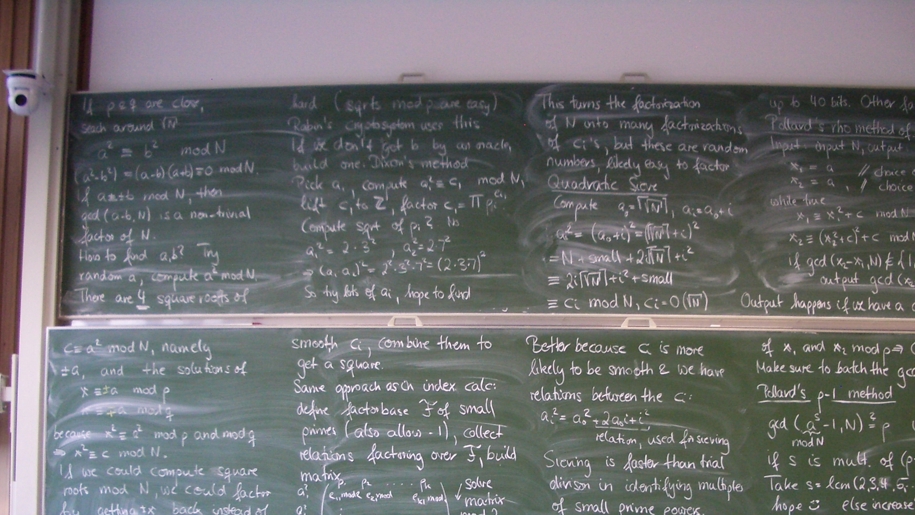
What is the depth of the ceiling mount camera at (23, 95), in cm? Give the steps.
Opposite edges: (26, 69), (26, 116)
Actual size: about 18.8 cm
Apparent size = 116 - 69 = 47 px
Focal length: about 1080 px
Depth = focal length * actual size / apparent size = 1080 * 18.8 / 47 = 432.0 cm
